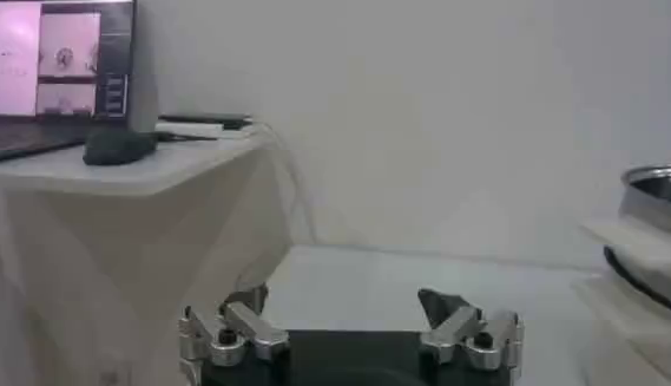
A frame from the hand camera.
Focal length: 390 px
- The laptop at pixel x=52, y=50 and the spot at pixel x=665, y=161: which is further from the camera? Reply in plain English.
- Of the laptop at pixel x=52, y=50 and the spot at pixel x=665, y=161, the one sitting further away is the laptop at pixel x=52, y=50.
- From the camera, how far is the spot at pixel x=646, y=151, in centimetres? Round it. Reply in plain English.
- The distance from the camera to the spot at pixel x=646, y=151 is 58 centimetres.
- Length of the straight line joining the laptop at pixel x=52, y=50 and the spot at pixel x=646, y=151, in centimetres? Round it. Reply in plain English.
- Going straight from the laptop at pixel x=52, y=50 to the spot at pixel x=646, y=151 covers 104 centimetres.
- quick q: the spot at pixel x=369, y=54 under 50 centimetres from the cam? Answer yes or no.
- no
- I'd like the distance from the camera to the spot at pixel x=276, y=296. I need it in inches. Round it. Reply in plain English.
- In camera coordinates, the spot at pixel x=276, y=296 has a depth of 22 inches.
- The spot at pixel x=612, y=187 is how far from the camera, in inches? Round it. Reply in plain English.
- From where the picture was taken, the spot at pixel x=612, y=187 is about 24 inches away.
